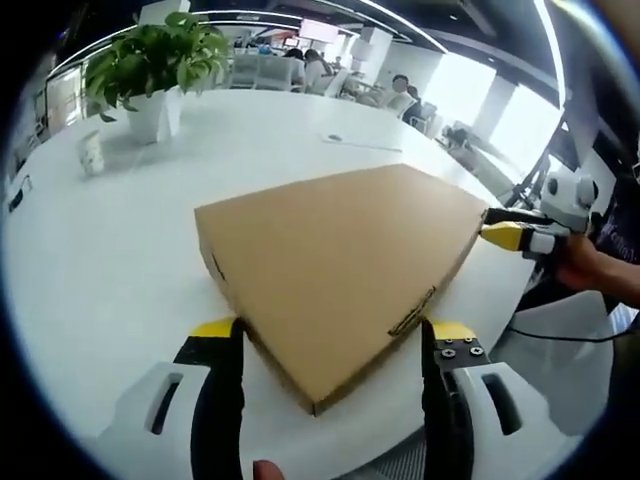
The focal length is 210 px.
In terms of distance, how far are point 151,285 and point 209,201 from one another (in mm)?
148

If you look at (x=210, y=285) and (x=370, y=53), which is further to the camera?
(x=370, y=53)

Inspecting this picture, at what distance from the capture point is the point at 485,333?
9.35 inches

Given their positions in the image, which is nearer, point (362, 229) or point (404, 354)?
point (362, 229)

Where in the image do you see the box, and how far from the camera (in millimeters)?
(341, 260), 108 millimeters

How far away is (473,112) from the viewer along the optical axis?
3.543 metres

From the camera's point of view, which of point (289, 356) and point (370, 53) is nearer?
point (289, 356)

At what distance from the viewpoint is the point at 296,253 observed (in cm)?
10.9

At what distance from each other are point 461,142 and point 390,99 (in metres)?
2.314

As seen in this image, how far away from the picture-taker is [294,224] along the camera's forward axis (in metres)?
0.127

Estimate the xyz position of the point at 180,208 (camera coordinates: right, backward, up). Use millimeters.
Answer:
(-209, -244, 34)

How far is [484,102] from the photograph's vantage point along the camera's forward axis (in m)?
3.249

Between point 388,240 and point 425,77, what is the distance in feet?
20.019

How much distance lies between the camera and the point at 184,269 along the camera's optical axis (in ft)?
0.630

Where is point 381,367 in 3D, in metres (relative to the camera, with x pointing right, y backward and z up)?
(0.054, -0.182, -0.139)

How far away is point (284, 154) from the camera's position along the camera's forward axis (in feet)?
1.344

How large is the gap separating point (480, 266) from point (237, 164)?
0.510 m

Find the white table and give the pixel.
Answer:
(120,250)

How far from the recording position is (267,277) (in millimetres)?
96
